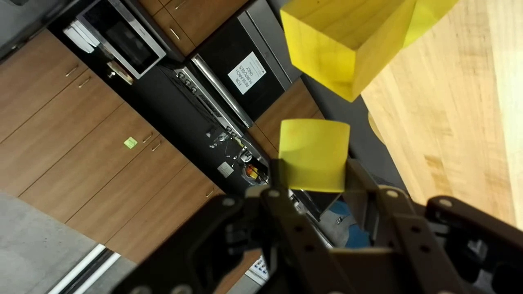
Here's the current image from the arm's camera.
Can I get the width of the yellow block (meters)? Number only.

0.037

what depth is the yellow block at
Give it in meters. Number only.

0.154

